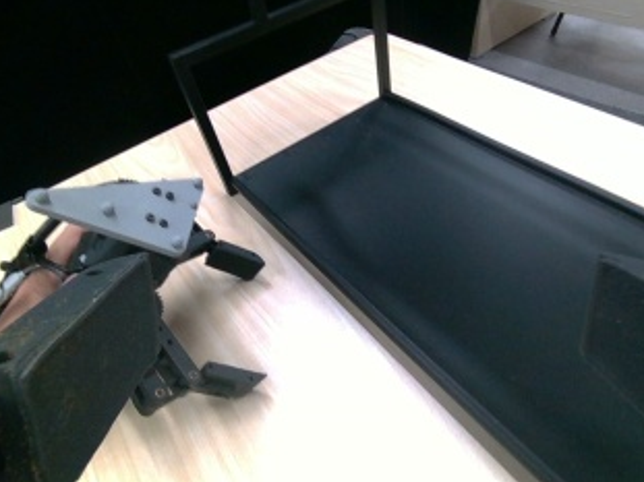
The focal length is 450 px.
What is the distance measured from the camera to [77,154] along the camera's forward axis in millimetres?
1318

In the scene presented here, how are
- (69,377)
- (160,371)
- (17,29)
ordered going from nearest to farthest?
(69,377) < (160,371) < (17,29)

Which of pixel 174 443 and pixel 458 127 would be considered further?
pixel 458 127

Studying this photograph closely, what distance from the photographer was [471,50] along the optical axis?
70.83 inches

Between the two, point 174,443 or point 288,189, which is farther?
point 288,189

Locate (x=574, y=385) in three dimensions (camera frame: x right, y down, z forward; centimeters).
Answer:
(13.1, 7.5, 23.0)

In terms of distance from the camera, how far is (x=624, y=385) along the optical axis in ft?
0.272

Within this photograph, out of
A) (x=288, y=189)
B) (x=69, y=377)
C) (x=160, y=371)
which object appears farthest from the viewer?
(x=288, y=189)

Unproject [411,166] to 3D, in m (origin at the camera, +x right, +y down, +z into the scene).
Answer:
(0.074, -0.062, 0.373)

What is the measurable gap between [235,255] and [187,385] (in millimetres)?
98

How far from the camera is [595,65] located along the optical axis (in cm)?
165.5

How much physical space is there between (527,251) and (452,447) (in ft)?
0.451

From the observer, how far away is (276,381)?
26.4cm

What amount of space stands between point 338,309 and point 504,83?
1.039 ft

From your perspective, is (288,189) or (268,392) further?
(288,189)

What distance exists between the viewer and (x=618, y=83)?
1548mm

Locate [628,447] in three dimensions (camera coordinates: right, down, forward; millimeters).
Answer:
(143, 97, 207)

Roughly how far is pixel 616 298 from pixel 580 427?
0.170 metres

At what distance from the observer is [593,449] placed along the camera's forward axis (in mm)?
208

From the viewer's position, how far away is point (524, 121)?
40.6 cm

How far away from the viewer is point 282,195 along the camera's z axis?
0.369m

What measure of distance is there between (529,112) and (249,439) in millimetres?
367

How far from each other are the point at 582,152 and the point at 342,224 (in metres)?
0.210
